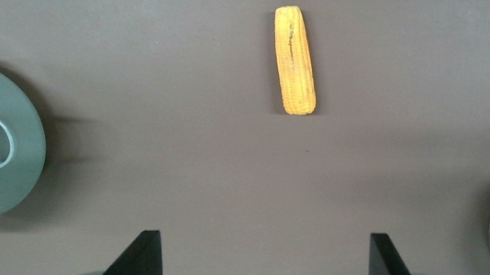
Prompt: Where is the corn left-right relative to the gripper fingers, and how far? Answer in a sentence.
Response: The left/right displacement of the corn relative to the tool tip is 0.7 inches to the right.

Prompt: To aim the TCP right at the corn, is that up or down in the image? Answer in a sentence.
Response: In the gripper's camera frame, the direction toward the corn is up.

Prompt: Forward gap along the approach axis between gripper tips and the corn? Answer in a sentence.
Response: The fingertips would draw even with the corn after a forward move of 13.5 inches.

